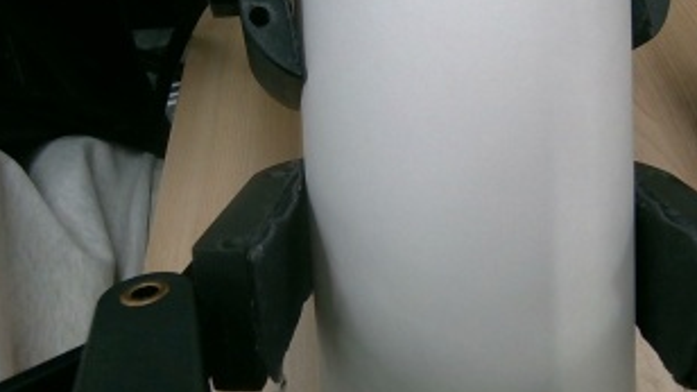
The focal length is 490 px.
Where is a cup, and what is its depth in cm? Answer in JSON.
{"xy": [465, 157], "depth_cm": 6.9}
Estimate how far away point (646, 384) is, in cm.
17.1
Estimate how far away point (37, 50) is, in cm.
28.6
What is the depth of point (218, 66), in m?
0.316
